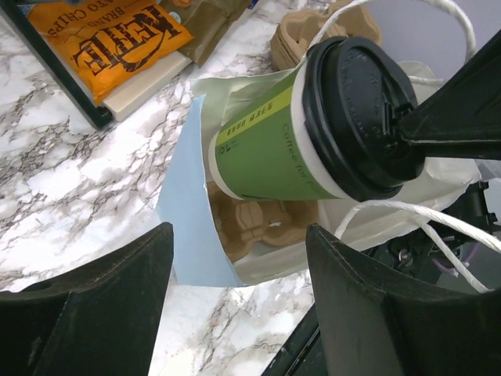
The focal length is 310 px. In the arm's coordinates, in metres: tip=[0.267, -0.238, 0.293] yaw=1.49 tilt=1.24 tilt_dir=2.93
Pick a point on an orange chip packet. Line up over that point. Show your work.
Orange chip packet: pixel (110, 39)
Going straight down, the gripper lands at: (172, 273)
Gap right in the image: about -0.107 m
Gap up in the image: about 0.271 m
Image right, in the arm's axes = (cos(yaw), sin(yaw)) = (cos(1.49), sin(1.49)) = (0.081, 0.997)
Image up, in the arm's axes = (-sin(yaw), cos(yaw)) = (-0.997, 0.081)
Move = gap right * image right + gap up * image up = -0.107 * (0.081, 0.997) + 0.271 * (-0.997, 0.081) = (-0.279, -0.085) m
Goal = tip + move = (0.267, -0.238) + (-0.279, -0.085) = (-0.012, -0.323) m
Distance to move = sqrt((-0.279)^2 + (-0.085)^2) = 0.292 m
Lined up before moving (within 0.02 m)? 0.292 >= 0.02, so no
